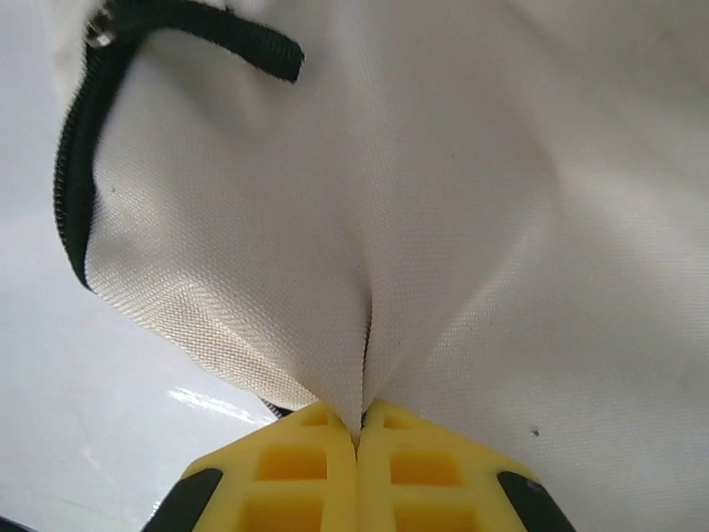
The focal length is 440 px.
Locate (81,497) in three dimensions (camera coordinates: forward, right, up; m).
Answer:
(0.308, -0.194, -0.165)

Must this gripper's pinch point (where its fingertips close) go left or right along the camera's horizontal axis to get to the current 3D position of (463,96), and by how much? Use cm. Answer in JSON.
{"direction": "right", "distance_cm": 3.2}

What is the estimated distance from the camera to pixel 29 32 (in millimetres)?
178

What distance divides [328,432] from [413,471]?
0.016m

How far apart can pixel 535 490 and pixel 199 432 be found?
22.5 centimetres

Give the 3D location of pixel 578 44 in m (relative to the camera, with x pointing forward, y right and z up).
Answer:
(0.130, 0.068, 0.067)

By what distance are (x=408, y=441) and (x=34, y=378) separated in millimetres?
289

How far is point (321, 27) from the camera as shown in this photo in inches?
5.27

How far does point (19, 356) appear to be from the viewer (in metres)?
0.265

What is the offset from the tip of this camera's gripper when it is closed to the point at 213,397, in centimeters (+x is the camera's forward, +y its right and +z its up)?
(13.5, -7.5, -3.6)

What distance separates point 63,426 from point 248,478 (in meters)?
0.288

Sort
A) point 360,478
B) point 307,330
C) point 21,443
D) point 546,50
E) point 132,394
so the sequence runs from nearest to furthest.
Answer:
point 360,478 → point 307,330 → point 546,50 → point 132,394 → point 21,443

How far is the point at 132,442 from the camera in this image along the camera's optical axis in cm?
26.6

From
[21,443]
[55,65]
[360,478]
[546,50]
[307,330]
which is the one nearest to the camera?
[360,478]

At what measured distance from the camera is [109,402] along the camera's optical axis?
257mm

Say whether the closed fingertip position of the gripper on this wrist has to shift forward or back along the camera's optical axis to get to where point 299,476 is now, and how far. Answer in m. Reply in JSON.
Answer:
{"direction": "back", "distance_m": 0.021}

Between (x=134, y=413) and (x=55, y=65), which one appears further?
(x=134, y=413)

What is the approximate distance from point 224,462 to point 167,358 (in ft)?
0.597

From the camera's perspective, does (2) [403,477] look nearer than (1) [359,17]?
Yes

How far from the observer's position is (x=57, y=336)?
248mm

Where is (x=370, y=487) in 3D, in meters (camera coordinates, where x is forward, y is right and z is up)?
(0.060, 0.003, -0.031)

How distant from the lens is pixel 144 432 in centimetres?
25.8

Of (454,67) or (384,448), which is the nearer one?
(384,448)

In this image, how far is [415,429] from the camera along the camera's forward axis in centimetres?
7.6

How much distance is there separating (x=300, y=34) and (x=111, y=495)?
0.318 metres

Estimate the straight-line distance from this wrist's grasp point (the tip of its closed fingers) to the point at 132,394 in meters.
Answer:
0.204

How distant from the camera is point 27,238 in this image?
0.224m
